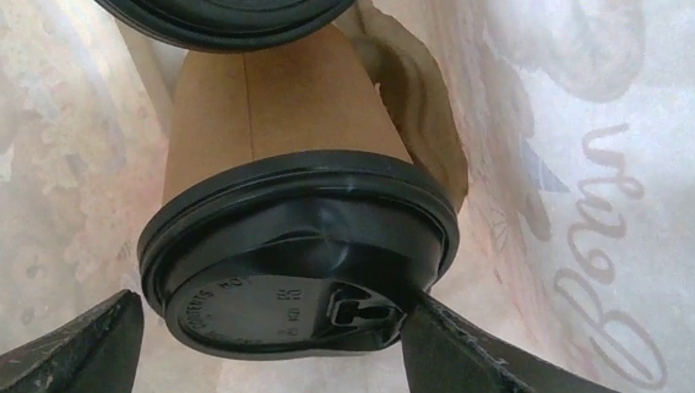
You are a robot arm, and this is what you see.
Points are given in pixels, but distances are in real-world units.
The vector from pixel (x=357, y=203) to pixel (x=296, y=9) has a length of 4.4 cm.
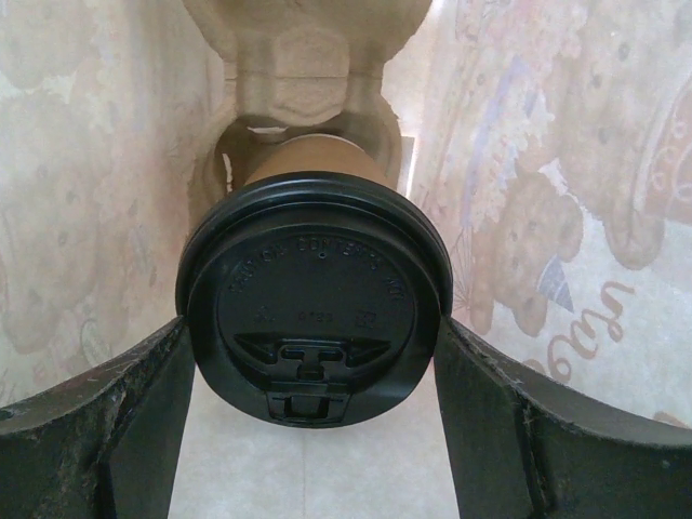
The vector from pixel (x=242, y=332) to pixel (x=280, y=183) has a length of 4.7 cm.
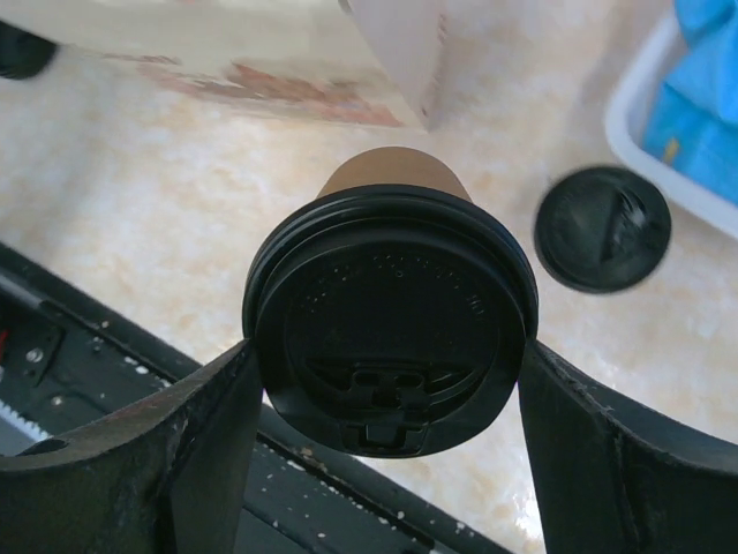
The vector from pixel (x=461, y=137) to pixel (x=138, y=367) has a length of 39.4 cm.
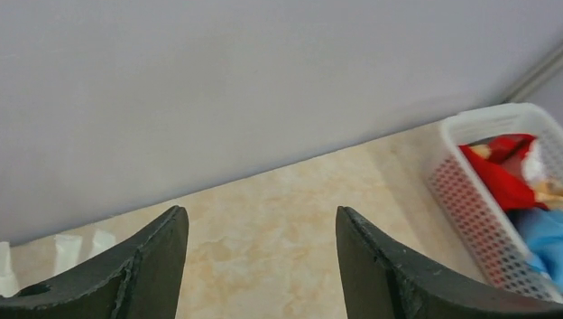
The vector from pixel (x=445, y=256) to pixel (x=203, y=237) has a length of 34.8 cm.
